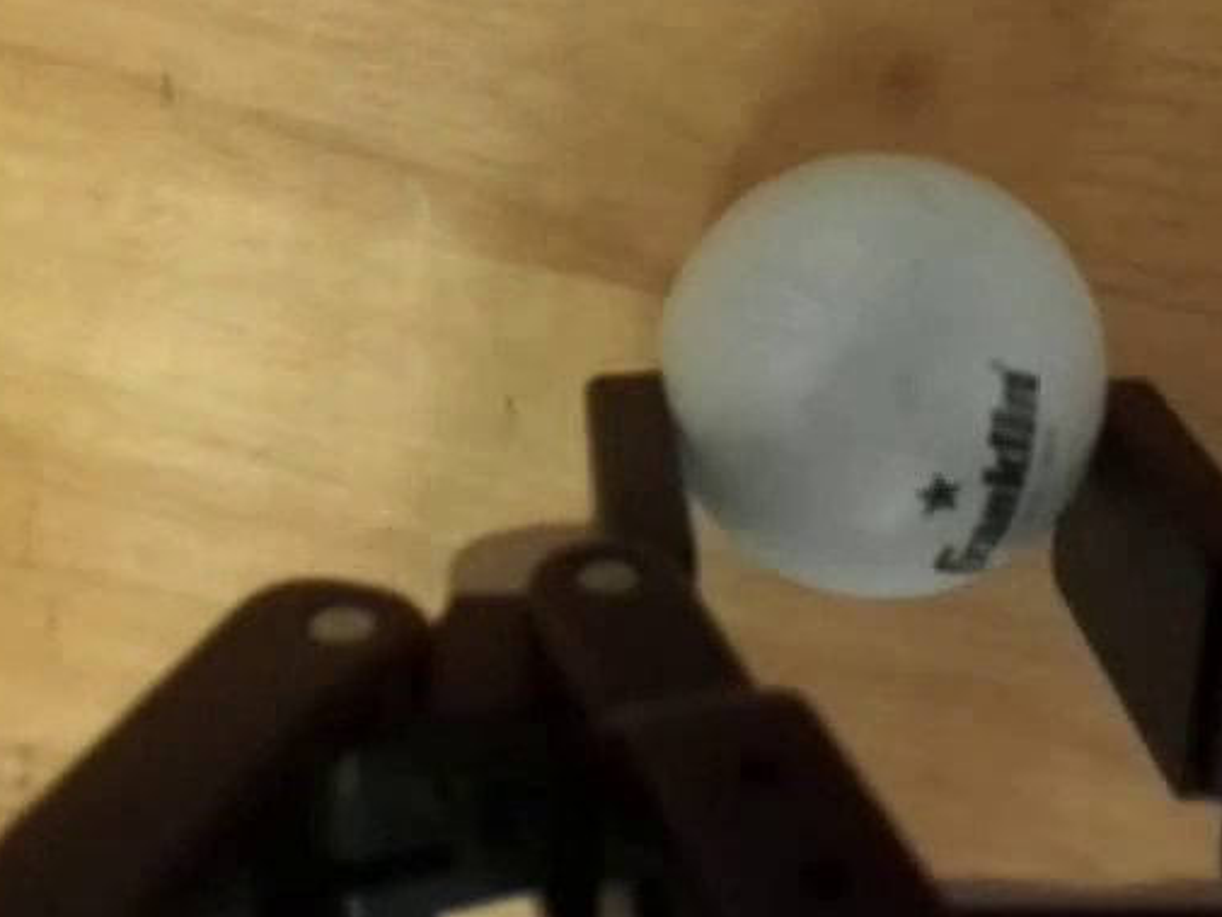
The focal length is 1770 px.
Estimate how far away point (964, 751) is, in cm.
22.8
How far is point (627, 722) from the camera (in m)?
0.102
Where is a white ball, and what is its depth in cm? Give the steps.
Location: (860, 337)
Edges: (664, 377), (1107, 377)
Size in pixels = 1107 − 664 = 443 px
True size ≈ 4.0 cm
Depth = focal length × true size / size in pixels = 1770 × 4.0 / 443 = 16.0 cm
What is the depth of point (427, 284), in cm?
22.0
